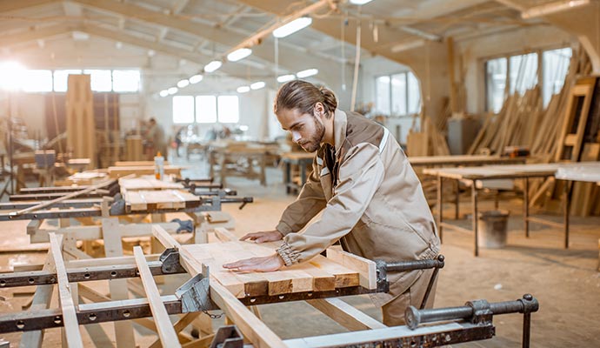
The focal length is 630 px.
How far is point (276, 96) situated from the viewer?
213 cm

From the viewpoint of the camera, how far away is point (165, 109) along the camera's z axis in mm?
27062

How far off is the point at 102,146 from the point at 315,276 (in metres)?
12.4

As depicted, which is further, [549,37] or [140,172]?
[549,37]

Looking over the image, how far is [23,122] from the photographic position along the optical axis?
1731 cm

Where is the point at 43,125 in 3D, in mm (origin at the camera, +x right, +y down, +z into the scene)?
(-8273, -1554, 20281)

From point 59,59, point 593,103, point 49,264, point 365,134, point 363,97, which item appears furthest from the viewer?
point 59,59

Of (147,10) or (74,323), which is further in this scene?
(147,10)

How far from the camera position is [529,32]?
1135 cm

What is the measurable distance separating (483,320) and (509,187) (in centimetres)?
768

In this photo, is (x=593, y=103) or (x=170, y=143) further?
(x=170, y=143)

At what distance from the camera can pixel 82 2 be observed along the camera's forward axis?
1282 centimetres

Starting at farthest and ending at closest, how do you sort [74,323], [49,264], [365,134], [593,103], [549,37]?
[549,37] > [593,103] > [49,264] > [365,134] > [74,323]

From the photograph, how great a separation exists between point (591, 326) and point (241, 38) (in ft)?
40.8

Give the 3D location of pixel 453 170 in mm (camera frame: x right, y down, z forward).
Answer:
(1609, -41, 6605)

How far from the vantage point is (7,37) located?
676 inches

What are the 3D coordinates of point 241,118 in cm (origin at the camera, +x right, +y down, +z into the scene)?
(-266, -251, 2859)

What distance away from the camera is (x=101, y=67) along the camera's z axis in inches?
949

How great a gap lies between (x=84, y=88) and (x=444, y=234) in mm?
7174

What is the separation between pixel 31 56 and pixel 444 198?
715 inches

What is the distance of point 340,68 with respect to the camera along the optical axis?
16.8 m

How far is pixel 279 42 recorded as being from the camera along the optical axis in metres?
16.4

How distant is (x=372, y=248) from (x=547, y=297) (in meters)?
2.99
